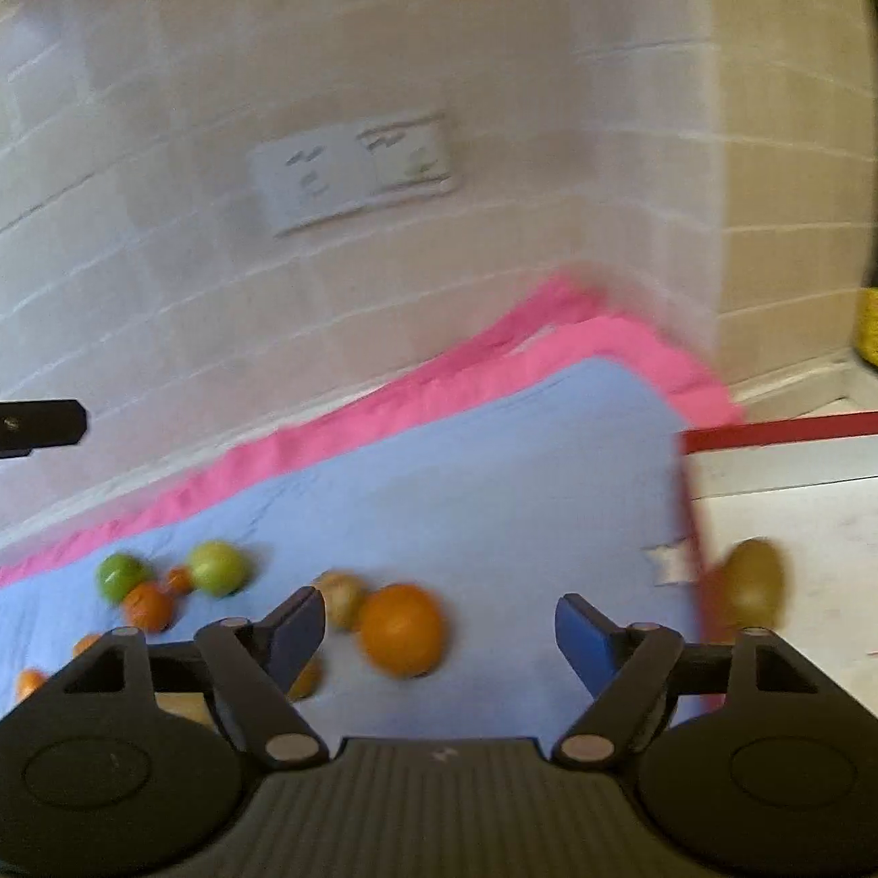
### To line the large orange located at (400,623) up vertically with the tiny fruit located at (145,608) in the picture, must the large orange located at (400,623) slide to the left?
1: yes 2: no
1

### In an upside-down mirrored copy of this picture, flipped only top to bottom, which half holds the tiny fruit located at (145,608): right or left?
1: left 2: right
1

